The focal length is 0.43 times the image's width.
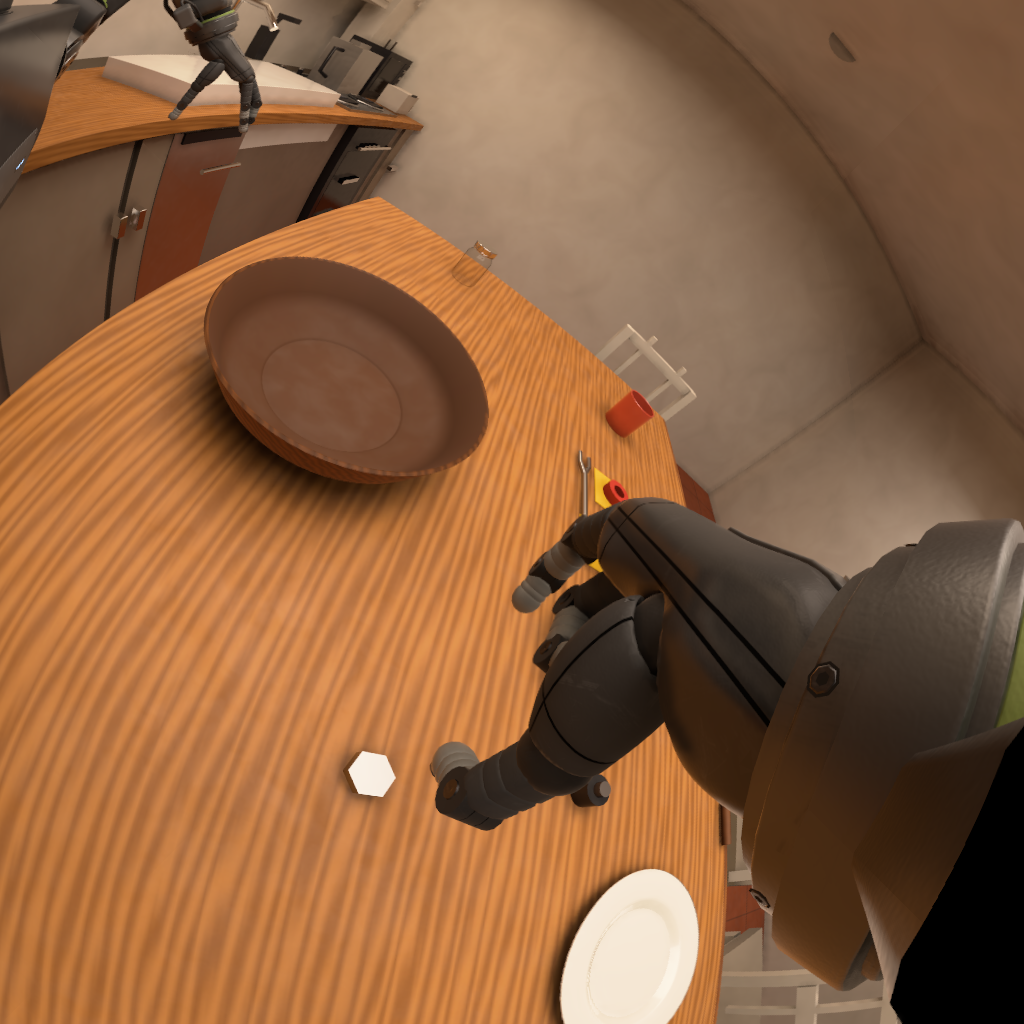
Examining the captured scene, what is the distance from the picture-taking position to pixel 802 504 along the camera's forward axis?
3.313m

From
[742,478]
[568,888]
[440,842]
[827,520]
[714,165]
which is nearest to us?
[440,842]

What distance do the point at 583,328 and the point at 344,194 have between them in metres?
2.103

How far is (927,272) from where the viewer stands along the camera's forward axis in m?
1.827

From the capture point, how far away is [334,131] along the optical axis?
152.0cm

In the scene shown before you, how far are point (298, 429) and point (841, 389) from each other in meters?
4.512

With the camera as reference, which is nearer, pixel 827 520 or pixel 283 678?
pixel 283 678

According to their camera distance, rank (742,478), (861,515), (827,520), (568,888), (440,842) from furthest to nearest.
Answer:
(742,478) > (827,520) > (861,515) > (568,888) > (440,842)

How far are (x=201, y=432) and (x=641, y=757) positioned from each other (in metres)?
0.693

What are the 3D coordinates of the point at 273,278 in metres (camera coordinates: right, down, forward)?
(-0.316, -0.309, 0.469)

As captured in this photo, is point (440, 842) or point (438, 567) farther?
point (438, 567)

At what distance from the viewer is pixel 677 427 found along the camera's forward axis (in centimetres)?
390.5

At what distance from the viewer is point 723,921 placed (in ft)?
1.461

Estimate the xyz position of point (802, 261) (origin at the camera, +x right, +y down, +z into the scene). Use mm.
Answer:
(2300, -1984, 2573)

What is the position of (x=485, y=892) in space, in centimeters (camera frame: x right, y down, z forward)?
(-2.6, 37.0, 31.7)

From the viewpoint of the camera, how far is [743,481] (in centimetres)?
406.3

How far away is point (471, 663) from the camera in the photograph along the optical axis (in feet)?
1.525

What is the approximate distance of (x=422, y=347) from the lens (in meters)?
0.634

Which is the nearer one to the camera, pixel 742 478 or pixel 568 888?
pixel 568 888

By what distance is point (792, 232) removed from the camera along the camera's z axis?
2433 mm

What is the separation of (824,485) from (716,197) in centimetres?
252.5

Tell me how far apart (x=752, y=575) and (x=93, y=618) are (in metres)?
0.420

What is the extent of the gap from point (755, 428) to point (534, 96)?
11.272ft
